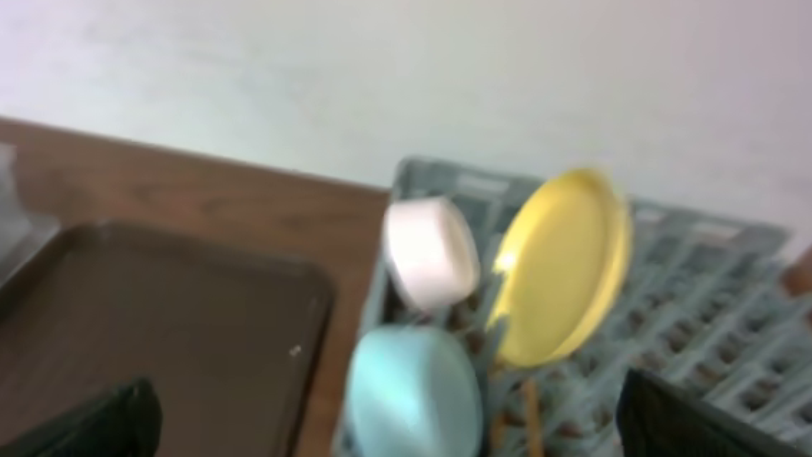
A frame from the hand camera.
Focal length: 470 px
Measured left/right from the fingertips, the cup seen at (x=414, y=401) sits twenty-one millimetres to the right.
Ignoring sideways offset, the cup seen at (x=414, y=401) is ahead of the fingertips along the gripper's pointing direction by one hundred forty-nine millimetres.
